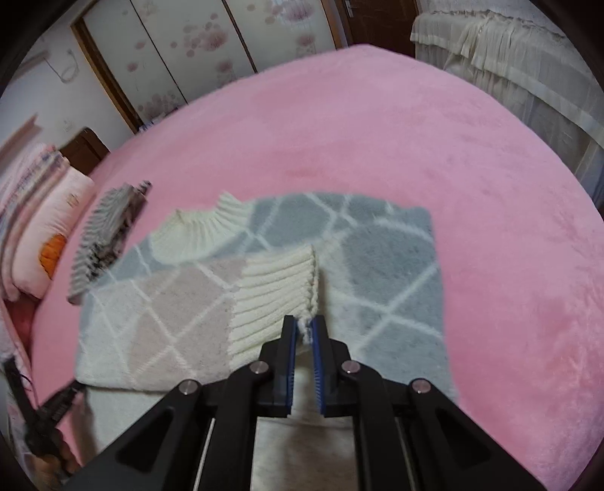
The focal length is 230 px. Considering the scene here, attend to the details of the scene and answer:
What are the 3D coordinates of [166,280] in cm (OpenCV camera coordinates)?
(-15.1, 2.2, 22.5)

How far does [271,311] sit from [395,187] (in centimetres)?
17.6

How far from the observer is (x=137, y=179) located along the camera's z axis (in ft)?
1.843

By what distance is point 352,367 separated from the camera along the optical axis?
0.252 feet

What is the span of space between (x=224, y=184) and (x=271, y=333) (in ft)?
0.841

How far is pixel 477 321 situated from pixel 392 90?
0.477m

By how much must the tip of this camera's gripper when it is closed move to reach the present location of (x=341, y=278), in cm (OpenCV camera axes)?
(2.9, -2.2, 5.2)

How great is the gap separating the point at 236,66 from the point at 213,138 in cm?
168.6

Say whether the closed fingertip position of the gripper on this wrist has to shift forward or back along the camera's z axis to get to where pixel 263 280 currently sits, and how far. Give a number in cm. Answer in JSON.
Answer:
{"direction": "forward", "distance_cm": 5.7}

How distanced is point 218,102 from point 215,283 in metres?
0.948

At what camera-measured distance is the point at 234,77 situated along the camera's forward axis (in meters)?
1.487

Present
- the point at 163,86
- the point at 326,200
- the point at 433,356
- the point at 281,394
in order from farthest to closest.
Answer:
the point at 163,86 > the point at 326,200 > the point at 433,356 > the point at 281,394

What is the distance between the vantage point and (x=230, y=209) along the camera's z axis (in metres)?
0.269

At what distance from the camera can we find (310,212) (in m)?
0.225

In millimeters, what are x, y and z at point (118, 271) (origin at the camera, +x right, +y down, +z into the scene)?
(-294, 17, 283)

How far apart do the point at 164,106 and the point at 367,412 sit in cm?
261.3

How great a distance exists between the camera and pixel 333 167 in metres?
0.267

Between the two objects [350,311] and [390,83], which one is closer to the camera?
[350,311]

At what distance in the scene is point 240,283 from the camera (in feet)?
0.637

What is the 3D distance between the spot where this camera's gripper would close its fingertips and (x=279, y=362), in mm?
47

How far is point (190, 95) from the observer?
1569mm

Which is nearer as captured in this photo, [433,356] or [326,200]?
[433,356]

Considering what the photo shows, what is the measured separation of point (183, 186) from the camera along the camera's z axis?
380 mm

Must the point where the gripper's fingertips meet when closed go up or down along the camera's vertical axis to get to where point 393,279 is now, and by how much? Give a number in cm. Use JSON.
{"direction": "up", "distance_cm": 2.3}

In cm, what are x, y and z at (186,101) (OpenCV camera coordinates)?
(-111.2, -151.9, 161.6)

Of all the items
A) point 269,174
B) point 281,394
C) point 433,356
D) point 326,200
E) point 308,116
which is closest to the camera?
point 281,394

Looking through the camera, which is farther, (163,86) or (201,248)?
(163,86)
